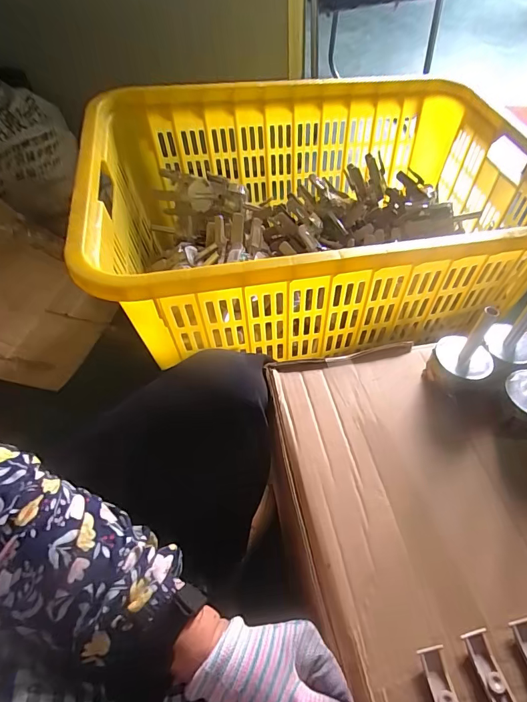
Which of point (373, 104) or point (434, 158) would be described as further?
point (434, 158)

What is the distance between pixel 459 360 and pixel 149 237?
2.429ft

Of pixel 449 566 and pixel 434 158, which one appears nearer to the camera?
pixel 449 566

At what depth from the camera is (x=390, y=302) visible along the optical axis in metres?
0.644

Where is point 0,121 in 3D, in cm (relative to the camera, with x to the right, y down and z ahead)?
(-54.9, -48.1, 95.1)

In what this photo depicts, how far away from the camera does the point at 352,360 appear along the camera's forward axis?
17.79 inches

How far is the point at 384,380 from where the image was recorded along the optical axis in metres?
0.429

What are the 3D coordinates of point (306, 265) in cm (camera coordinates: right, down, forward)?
(6.2, -10.8, 50.9)

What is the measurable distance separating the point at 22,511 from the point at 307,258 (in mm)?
401

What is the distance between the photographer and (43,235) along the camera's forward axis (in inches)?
40.86

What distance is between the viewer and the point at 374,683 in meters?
0.249

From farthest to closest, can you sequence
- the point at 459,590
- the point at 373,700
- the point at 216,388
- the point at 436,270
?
the point at 436,270 → the point at 216,388 → the point at 459,590 → the point at 373,700

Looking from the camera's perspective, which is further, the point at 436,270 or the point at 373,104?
the point at 373,104

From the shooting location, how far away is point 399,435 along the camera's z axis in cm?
38.0

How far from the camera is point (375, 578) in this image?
0.292m

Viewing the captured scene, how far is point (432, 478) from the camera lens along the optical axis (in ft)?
1.135

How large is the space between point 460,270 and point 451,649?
536 mm

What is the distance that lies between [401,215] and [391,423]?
66.5 cm

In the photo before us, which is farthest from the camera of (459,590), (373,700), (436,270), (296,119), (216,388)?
(296,119)

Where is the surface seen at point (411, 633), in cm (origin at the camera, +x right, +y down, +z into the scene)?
(11.5, 21.8, 26.6)

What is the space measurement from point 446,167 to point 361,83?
0.952 feet

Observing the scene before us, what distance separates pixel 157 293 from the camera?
500mm

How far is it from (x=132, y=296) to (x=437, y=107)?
33.44 inches
